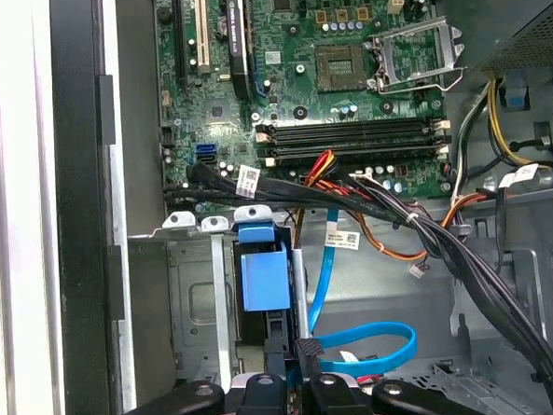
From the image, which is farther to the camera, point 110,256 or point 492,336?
point 492,336

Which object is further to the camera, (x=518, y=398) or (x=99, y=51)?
(x=518, y=398)

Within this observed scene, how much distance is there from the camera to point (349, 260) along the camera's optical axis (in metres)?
0.326

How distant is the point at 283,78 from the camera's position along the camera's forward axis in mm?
322

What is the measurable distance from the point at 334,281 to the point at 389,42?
0.211m

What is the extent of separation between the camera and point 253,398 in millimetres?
101

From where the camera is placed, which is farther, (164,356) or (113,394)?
(164,356)

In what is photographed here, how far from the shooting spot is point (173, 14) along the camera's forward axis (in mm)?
319

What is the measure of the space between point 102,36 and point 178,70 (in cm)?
15.2

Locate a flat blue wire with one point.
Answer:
(370, 366)

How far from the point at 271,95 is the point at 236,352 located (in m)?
0.223

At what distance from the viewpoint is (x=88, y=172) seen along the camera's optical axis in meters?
0.153

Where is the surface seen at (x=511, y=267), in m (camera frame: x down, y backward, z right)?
(0.051, -0.319, 0.201)

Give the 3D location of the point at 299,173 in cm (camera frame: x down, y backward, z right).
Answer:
(-2.8, -30.8, 1.9)

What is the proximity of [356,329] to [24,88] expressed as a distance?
353mm

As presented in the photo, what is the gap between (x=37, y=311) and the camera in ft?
1.039

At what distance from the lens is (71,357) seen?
0.146m

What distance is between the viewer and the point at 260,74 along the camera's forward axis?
1.056ft
